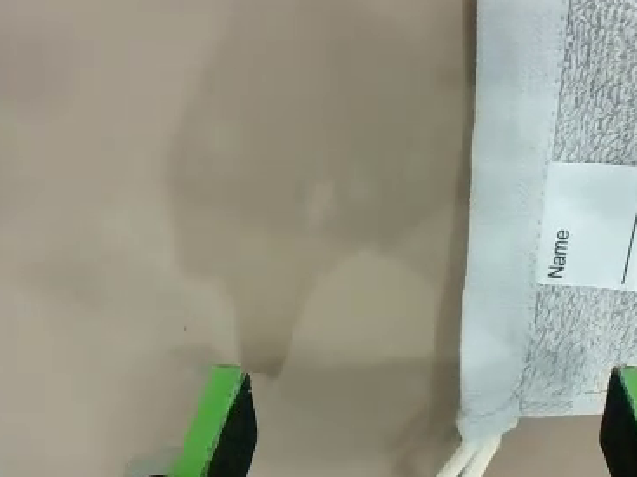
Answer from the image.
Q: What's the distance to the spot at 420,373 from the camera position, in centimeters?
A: about 15.5 centimeters
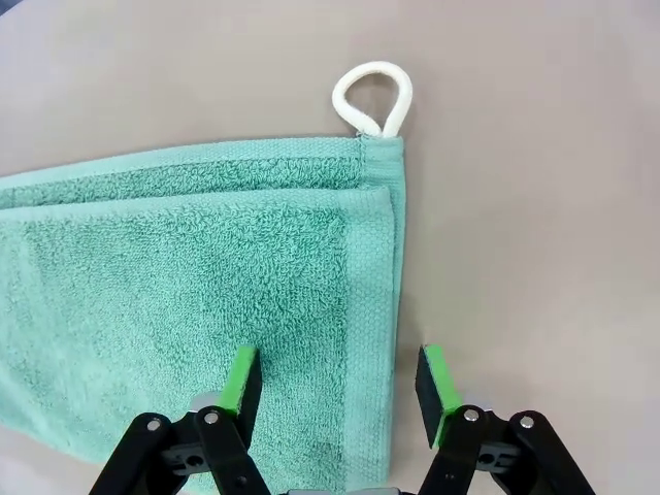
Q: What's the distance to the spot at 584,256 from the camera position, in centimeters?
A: about 13.7 centimeters
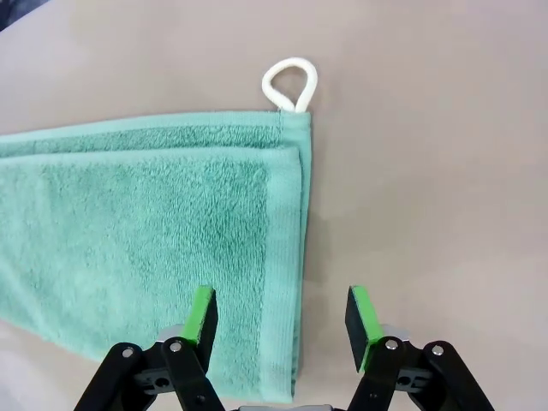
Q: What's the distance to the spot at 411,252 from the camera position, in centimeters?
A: about 16.2 centimeters
